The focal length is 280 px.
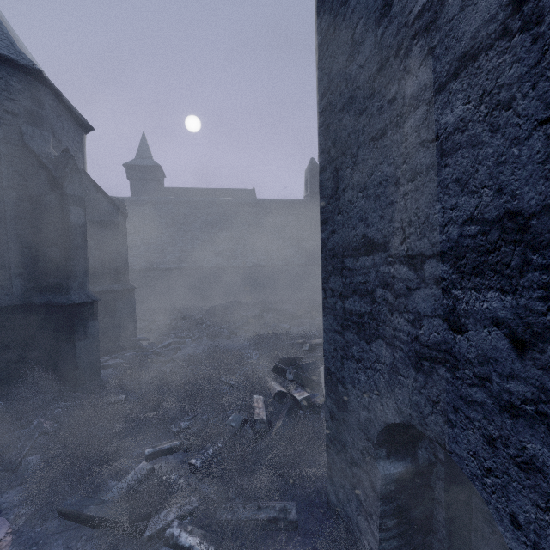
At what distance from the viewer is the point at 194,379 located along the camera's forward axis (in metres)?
6.34

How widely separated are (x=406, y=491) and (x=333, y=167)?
10.0 ft

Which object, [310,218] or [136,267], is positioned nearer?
[136,267]

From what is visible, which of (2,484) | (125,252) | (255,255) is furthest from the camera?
(255,255)

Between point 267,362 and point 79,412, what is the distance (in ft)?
14.4

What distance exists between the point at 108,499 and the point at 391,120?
487 centimetres

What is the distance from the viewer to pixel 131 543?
2951mm

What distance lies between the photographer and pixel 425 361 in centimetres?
171

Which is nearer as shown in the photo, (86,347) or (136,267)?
(86,347)

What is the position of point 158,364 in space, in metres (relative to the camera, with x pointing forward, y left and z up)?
(8.35, 3.54, -2.73)

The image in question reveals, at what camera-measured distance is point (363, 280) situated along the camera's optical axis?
7.79 feet

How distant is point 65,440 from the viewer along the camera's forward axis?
4.50m

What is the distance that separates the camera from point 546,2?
1.03m

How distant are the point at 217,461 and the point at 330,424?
6.00 feet

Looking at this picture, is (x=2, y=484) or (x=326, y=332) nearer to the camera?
(x=326, y=332)

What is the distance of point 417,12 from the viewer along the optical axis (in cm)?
166

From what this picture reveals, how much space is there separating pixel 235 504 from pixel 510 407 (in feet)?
10.7

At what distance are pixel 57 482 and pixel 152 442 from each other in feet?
4.30

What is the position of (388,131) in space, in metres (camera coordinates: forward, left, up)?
(1.97, -0.81, 1.03)

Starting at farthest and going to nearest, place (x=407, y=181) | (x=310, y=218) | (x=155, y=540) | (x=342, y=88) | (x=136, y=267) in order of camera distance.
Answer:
(x=310, y=218)
(x=136, y=267)
(x=155, y=540)
(x=342, y=88)
(x=407, y=181)

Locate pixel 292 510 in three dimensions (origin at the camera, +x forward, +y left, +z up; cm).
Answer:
(317, -20, -271)

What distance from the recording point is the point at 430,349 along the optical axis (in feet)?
5.48

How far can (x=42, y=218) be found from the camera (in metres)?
6.07
